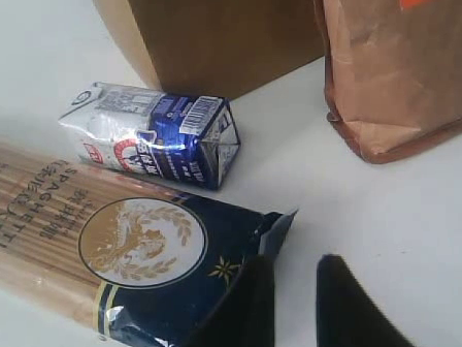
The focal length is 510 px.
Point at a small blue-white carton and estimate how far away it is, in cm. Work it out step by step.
Pixel: (156, 133)
Opposite edges: (65, 112), (238, 148)
Size in pixels = sqrt((238 - 65)^2 + (148 - 112)^2) = 177 px
Actual size ≈ 10.9 cm
Distance from the camera = focal length * actual size / size in pixels = 510 * 10.9 / 177 = 31.4 cm
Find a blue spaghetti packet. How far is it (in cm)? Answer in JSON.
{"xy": [84, 243], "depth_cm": 26.7}
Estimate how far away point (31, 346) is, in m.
0.257
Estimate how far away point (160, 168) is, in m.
0.308
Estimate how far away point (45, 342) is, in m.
0.258
